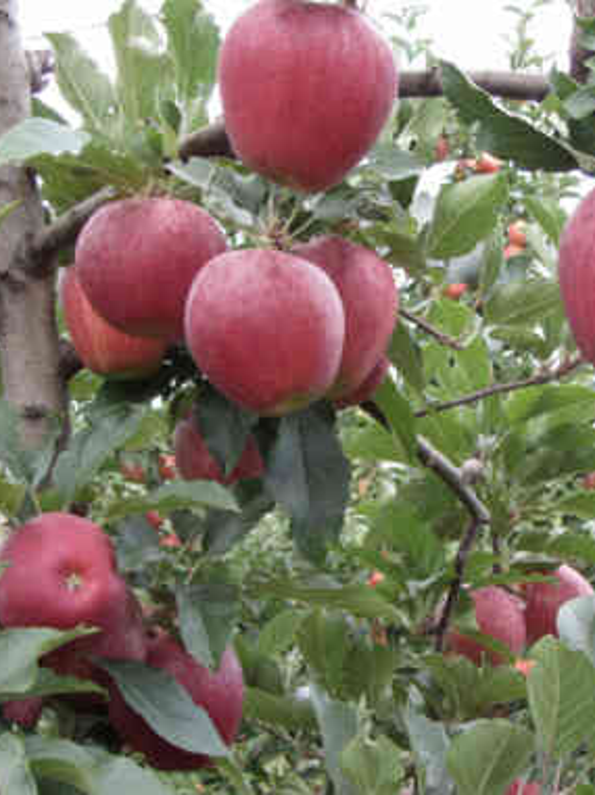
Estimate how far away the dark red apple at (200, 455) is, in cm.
85.9
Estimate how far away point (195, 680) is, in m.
0.79
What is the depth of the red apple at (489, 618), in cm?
121.4
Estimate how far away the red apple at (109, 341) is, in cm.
81.3
